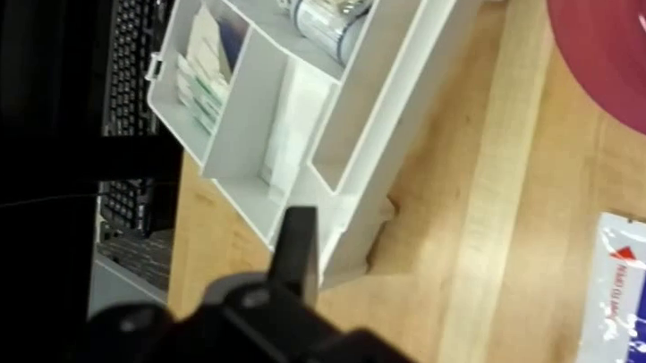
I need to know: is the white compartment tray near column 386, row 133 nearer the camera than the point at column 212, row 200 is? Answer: yes
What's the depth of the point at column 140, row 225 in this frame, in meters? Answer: Looks like 1.088 meters.
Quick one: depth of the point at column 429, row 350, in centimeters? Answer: Its depth is about 34.5 centimeters.
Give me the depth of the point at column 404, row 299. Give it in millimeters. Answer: Roughly 356 millimeters.
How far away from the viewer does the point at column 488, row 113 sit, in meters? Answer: Approximately 0.308 meters.
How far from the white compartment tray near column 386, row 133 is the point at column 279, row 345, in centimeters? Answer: Roughly 21.0 centimeters in a straight line.
